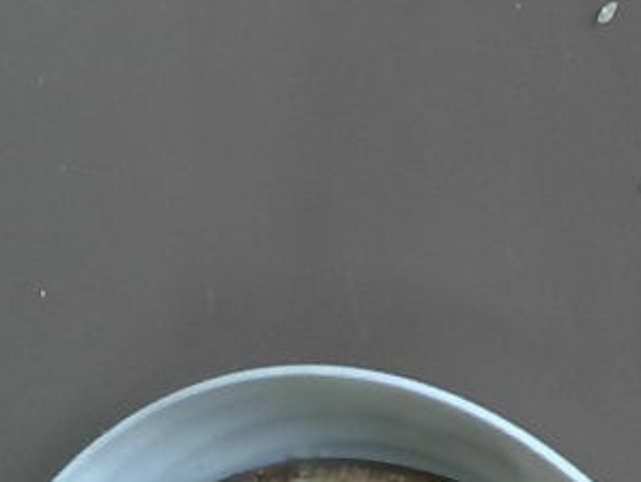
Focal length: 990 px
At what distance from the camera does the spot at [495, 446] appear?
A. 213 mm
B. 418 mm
A.

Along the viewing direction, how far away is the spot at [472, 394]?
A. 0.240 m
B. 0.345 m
A.

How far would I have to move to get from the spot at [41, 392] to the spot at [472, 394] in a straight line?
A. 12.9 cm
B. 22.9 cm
A.

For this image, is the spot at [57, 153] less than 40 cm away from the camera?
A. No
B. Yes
B.

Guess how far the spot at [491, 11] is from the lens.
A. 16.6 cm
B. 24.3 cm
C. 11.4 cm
B.

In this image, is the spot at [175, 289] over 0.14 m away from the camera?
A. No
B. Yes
B.

